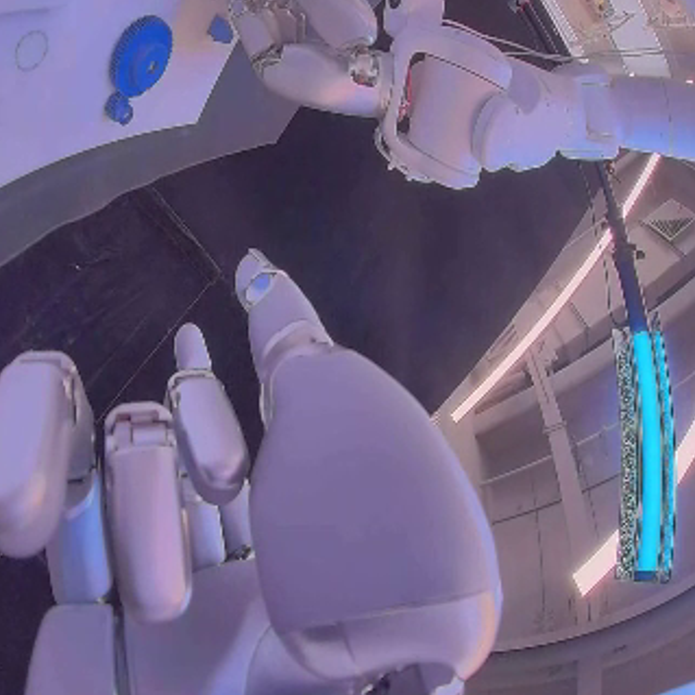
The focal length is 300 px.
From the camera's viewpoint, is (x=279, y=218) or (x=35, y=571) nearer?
(x=35, y=571)

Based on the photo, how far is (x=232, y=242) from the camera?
2.972ft

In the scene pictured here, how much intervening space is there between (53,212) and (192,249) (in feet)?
2.167

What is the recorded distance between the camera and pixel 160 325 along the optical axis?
700 mm

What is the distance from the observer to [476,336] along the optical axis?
1224 mm

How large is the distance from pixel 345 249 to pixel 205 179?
1.634 feet

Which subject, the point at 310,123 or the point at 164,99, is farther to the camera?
the point at 310,123

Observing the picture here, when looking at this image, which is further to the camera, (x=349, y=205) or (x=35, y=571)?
(x=349, y=205)

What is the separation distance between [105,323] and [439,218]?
3.595 feet

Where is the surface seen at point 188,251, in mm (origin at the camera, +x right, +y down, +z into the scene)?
(-469, -246, 788)

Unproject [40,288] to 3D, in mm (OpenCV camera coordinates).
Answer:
(-762, -150, 467)

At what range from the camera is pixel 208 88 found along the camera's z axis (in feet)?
0.955

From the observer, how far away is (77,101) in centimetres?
13.2

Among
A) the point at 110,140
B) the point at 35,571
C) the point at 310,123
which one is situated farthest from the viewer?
the point at 310,123

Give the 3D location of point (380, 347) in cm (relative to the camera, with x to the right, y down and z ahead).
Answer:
(12.9, -0.1, 116.9)

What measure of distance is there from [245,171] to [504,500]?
305.7 cm

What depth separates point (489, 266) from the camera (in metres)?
1.123

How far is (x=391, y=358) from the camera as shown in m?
1.194

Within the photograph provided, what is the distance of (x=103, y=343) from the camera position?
0.587m

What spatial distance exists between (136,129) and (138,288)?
1.884 feet

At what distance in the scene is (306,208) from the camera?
93.3 centimetres

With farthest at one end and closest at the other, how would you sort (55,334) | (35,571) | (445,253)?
(445,253) > (55,334) > (35,571)

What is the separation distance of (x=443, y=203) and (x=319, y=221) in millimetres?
445
